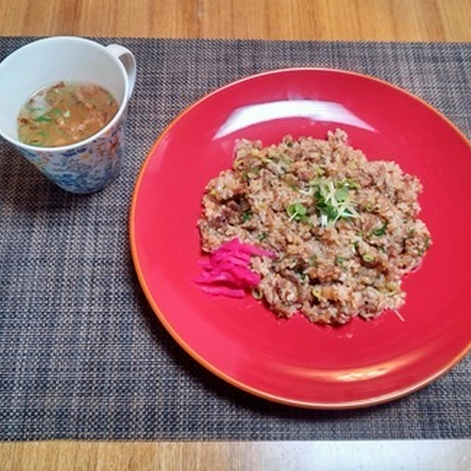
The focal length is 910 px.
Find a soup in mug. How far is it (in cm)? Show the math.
Pixel: (65, 114)
Opposite edges: (18, 128), (115, 99)
Apparent span = sqrt((115 - 18)**2 + (128 - 99)**2) = 101 px
True span ~ 7.1 cm
Depth = focal length * true span / apparent span = 910 * 7.1 / 101 = 64.0 cm
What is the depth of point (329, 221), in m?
0.627
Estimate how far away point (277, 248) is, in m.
0.623
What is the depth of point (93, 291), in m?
0.641
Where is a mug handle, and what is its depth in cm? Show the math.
Pixel: (126, 62)
Opposite edges: (118, 44), (130, 97)
Apparent span = sqrt((130 - 118)**2 + (97 - 44)**2) = 54 px
True span ~ 3.9 cm
Depth = focal length * true span / apparent span = 910 * 3.9 / 54 = 65.7 cm
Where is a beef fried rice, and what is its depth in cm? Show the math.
Pixel: (320, 227)
Opposite edges: (212, 180), (417, 266)
Apparent span = sqrt((417 - 212)**2 + (266 - 180)**2) = 222 px
True span ~ 15.3 cm
Depth = focal length * true span / apparent span = 910 * 15.3 / 222 = 62.7 cm
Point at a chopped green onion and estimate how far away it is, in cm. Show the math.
Pixel: (333, 202)
Opposite edges: (319, 179), (344, 218)
Apparent span = sqrt((344 - 319)**2 + (218 - 179)**2) = 46 px
True span ~ 3.2 cm
Depth = focal length * true span / apparent span = 910 * 3.2 / 46 = 63.3 cm
